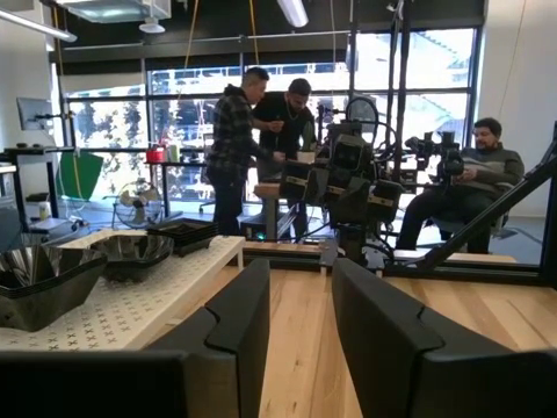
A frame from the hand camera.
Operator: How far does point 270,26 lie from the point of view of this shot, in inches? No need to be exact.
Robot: Point 270,26 sits about 168 inches away.
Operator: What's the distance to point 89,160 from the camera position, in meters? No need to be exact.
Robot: That's 4.47 meters.
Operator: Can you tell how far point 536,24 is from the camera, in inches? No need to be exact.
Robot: The depth is 145 inches.
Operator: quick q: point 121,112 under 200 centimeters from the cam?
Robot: no
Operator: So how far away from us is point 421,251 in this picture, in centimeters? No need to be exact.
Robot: Maybe 87 centimeters.
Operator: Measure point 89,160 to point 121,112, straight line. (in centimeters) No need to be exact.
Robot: ~71 centimeters
